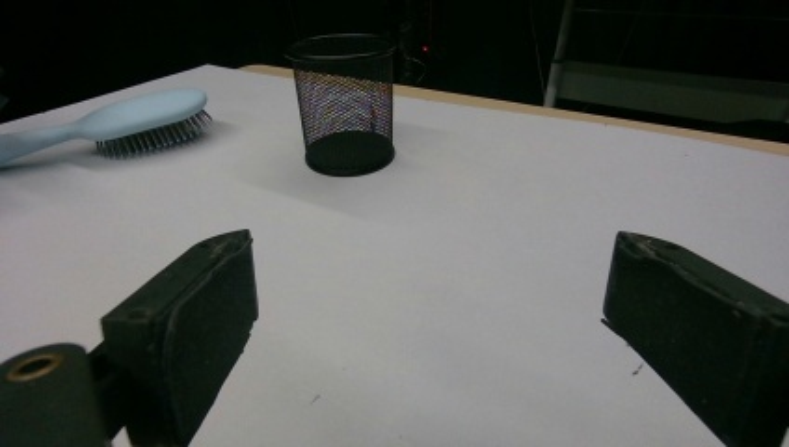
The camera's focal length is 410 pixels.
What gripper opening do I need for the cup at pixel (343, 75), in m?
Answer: Roughly 0.075 m.
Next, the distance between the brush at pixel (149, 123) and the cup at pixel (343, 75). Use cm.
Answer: I get 21.6 cm.
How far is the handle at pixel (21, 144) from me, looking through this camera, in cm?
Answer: The camera is 36.6 cm from the handle at pixel (21, 144).
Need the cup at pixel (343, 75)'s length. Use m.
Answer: I'd say 0.120 m.
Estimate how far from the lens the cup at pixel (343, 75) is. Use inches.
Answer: That's 11.7 in.
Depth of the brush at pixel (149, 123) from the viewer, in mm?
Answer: Estimated at 385 mm.
